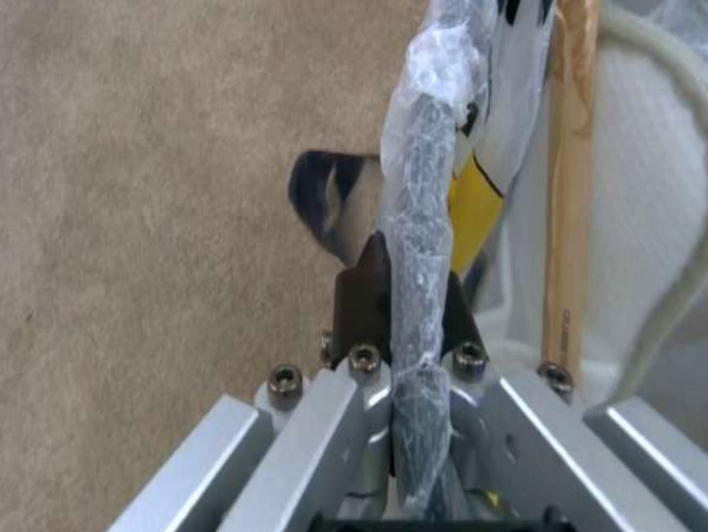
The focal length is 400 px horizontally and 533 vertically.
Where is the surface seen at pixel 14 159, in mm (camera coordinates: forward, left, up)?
(446, 386, 91)

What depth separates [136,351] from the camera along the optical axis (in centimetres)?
38.9

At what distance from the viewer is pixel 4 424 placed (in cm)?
36.6

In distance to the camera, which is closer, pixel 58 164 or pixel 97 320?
pixel 97 320

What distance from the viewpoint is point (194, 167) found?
450mm

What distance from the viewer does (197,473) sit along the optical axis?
0.068 metres

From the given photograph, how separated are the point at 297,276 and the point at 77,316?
0.224 meters

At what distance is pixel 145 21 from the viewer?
51.0 centimetres

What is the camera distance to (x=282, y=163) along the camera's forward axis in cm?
45.5

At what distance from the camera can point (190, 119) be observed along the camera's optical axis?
46.9cm

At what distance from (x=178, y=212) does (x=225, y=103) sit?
0.117 meters

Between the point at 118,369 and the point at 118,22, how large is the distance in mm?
345

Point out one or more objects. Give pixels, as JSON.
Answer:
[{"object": "stick", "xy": [570, 214]}]

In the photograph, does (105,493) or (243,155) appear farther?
(243,155)

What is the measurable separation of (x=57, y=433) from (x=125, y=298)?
108 mm

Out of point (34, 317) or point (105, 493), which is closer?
point (105, 493)

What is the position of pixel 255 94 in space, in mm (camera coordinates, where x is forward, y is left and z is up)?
(481, 119, 156)

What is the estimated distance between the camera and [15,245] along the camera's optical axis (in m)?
0.417
